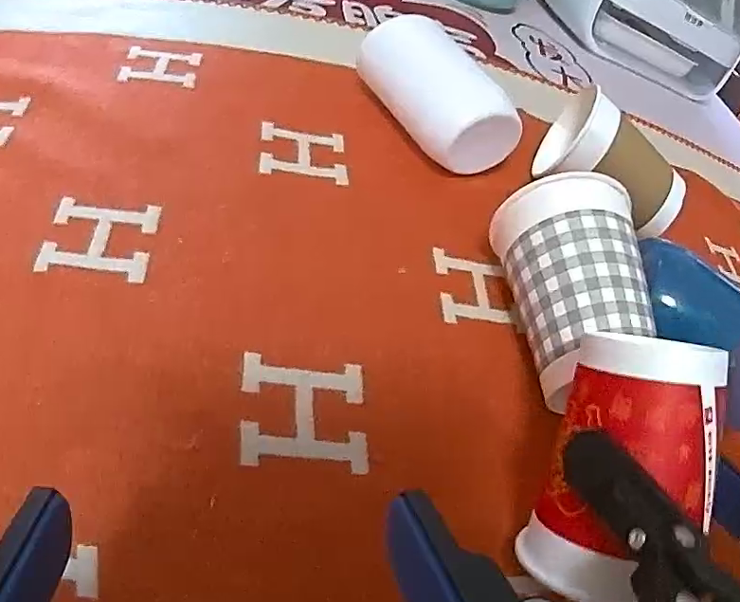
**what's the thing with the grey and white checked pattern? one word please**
cup

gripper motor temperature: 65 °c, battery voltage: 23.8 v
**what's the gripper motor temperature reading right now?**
65 °c

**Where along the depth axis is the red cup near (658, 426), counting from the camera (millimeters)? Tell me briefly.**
Roughly 165 millimeters.

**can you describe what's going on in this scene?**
a few paper cups and a plain white cylindrical object are grouped on the right side of an orange cloth with pale h shapes on it. something shiny and blue sits among them at the right edge. dark gripper parts show along the bottom of the picture, and most of the cloth on the left is clear.

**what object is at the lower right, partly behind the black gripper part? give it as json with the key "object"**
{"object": "red and white paper cup"}

